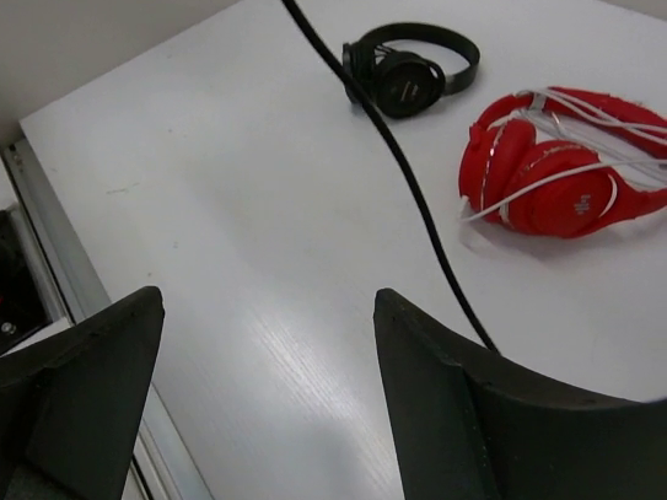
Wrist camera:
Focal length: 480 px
Q: How far should the end effector advance along its axis to be level with the ear cup @ column 496, row 150?
(A) 0.098 meters
(B) 0.227 meters
(C) 0.149 meters
A: (B)
Q: How far is the headphones @ column 403, row 82 beyond where the jaws currently end, along the gripper axis?
(A) 0.374 meters
(B) 0.237 meters
(C) 0.588 meters
A: (A)
